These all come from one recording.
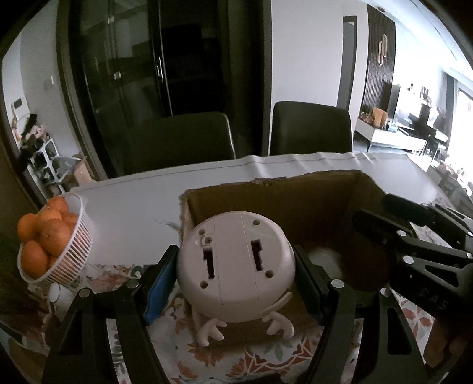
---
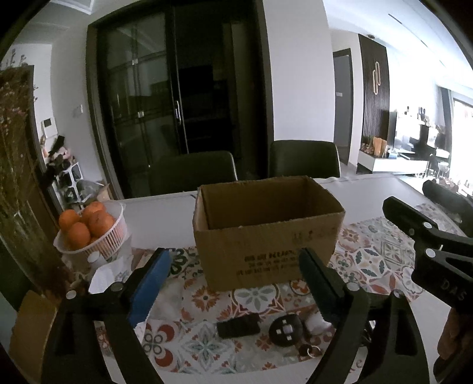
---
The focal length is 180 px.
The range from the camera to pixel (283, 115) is 1.299 metres.
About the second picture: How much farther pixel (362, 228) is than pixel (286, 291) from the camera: 0.113 metres.
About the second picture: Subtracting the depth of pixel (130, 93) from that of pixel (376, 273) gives -0.883 metres.
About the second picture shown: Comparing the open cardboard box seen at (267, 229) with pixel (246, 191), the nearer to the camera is the open cardboard box seen at (267, 229).
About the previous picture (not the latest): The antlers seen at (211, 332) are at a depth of 0.073 metres.
